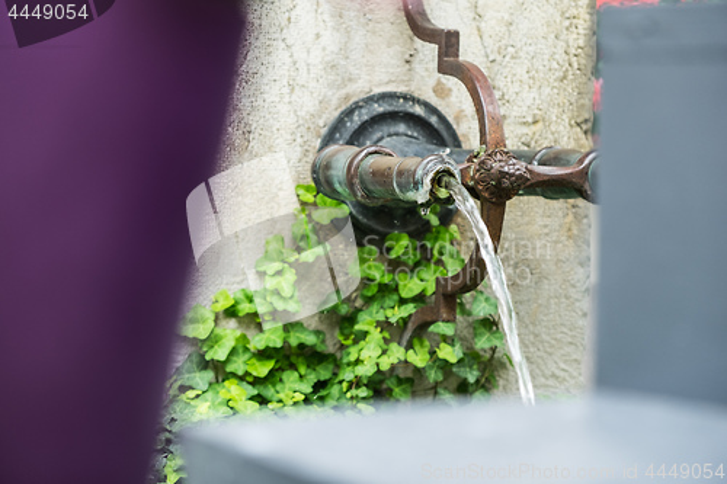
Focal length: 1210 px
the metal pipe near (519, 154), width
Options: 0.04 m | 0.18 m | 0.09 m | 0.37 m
0.04 m
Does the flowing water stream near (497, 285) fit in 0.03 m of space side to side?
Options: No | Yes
Yes
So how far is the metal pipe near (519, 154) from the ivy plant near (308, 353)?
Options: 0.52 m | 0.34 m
0.34 m
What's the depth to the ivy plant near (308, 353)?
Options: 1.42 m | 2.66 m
1.42 m
